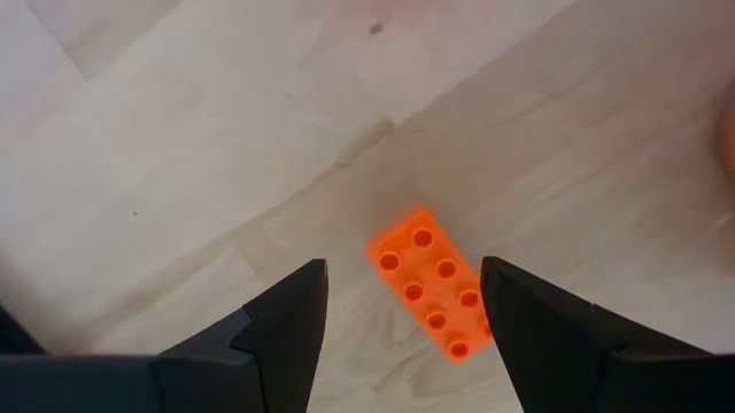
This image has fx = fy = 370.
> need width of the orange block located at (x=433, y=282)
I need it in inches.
Roughly 1.2 in.
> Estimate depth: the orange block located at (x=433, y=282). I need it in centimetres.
About 15.0 cm.
